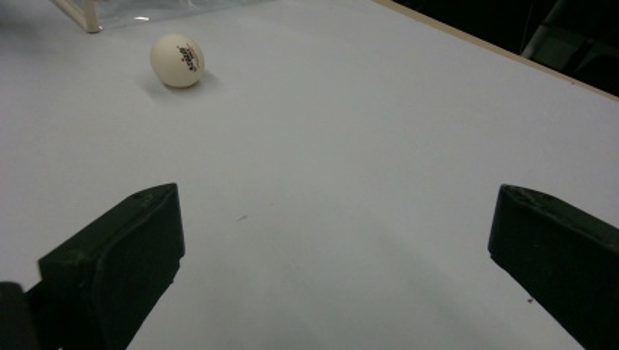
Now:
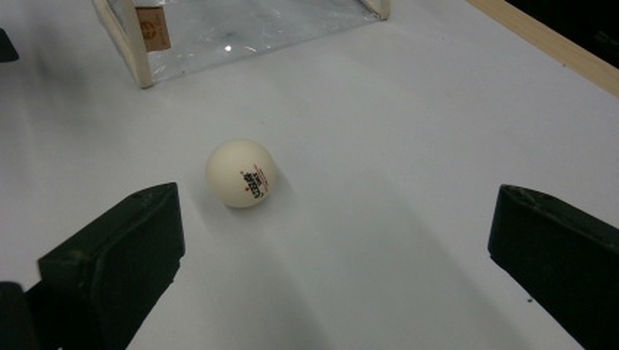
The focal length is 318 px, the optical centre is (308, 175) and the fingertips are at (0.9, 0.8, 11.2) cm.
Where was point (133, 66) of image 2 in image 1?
[80, 17]
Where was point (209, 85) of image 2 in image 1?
[149, 33]
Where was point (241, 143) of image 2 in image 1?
[176, 35]
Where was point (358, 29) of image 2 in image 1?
[265, 4]
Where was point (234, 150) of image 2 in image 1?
[170, 38]
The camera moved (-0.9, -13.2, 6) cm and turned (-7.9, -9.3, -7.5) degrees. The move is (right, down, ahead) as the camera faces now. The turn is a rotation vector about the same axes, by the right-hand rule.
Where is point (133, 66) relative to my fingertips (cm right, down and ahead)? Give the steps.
Match in image 1: (80, 17)
Lens distortion: small
Without the rotation = (80, 17) rotated by (7.9, 9.3, 7.5) degrees = (160, -49)
Shift in y = -49 - 66 = -115 px
Pixels from centre = -49 - 175 = -224 px
Depth = (focal length * move down - pixels from centre * move ahead) / shift = (318 * (-13.2) - (-224) * 6) / (-115) = (-4197.6 - (-1344)) / (-115) = -2853.6 / (-115) = 24.8 cm
Right of the camera ~ -13.7 cm
Down from the camera ~ -8.7 cm
From the fingertips = (right, down, depth) - fingertips = (-13.7, -8.7, 24.8) - (0.9, 0.8, 11.2) = (-14.6, -9.5, 13.6) cm
Between the fingers? no
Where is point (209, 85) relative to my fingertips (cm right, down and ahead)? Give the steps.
Match in image 1: (149, 33)
Lens distortion: small
Without the rotation = (149, 33) rotated by (7.9, 9.3, 7.5) degrees = (222, -29)
Shift in y = -29 - 85 = -114 px
Pixels from centre = -29 - 175 = -204 px
Depth = (focal length * move down - pixels from centre * move ahead) / shift = (318 * (-13.2) - (-204) * 6) / (-114) = (-4197.6 - (-1224)) / (-114) = -2973.6 / (-114) = 26.1 cm
Right of the camera = (x - centre x) * depth / focal length = (209 - 308) * 26.1 / 318 = -8.1 cm
Down from the camera = (y - centre y) * depth / focal length = (85 - 175) * 26.1 / 318 = -7.4 cm
From the fingertips = (right, down, depth) - fingertips = (-8.1, -7.4, 26.1) - (0.9, 0.8, 11.2) = (-9.0, -8.2, 14.9) cm
Between the fingers? no
